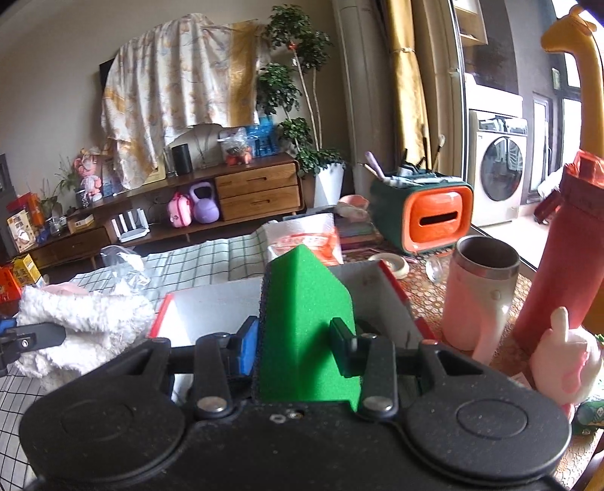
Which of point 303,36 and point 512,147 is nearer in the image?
point 303,36

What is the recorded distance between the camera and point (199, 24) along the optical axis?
1266 mm

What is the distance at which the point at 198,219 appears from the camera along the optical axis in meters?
1.684

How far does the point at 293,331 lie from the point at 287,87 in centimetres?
169.2

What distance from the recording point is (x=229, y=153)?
1620 mm

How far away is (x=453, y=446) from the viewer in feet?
0.135

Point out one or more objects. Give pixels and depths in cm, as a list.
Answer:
- wooden sideboard (242, 186): 161.7 cm
- green sponge (305, 324): 13.7 cm
- red box (211, 306): 33.4 cm

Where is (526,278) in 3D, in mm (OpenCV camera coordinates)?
(420, 41, 388)

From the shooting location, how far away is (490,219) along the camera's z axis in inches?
63.07

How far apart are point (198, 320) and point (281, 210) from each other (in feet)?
4.693

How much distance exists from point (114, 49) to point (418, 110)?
2.057m

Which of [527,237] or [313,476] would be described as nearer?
[313,476]

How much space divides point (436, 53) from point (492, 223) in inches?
46.89

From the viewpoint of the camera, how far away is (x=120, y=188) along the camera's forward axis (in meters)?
1.687

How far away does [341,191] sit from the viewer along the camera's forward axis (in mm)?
1869

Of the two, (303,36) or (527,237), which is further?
(527,237)

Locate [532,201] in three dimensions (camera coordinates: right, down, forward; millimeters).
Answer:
(1951, -461, 1691)

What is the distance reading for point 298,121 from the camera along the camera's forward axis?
164.1 cm
